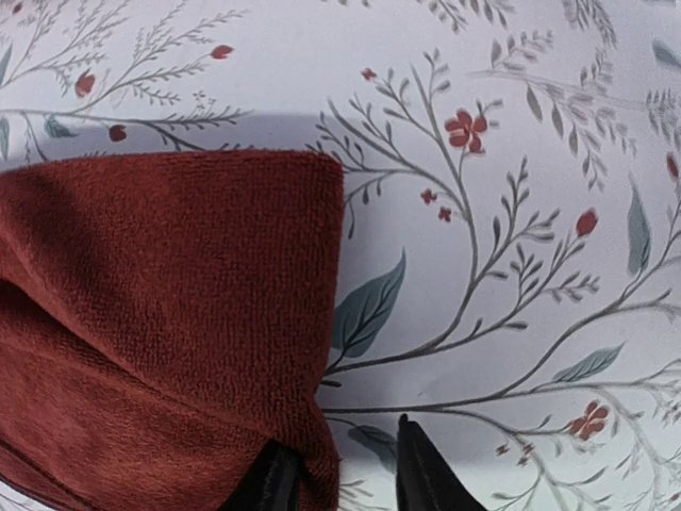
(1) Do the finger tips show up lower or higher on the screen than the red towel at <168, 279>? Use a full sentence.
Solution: The finger tips are lower in the picture.
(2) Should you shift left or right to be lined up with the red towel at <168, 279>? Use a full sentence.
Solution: Horizontally, the red towel at <168, 279> is offset from the gripper to the left.
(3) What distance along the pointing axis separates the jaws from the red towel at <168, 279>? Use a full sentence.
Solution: Along where the gripper points, the separation between its tips and the red towel at <168, 279> is 0.3in.
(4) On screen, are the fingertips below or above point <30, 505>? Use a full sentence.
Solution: In the photo, the fingertips are above point <30, 505>.
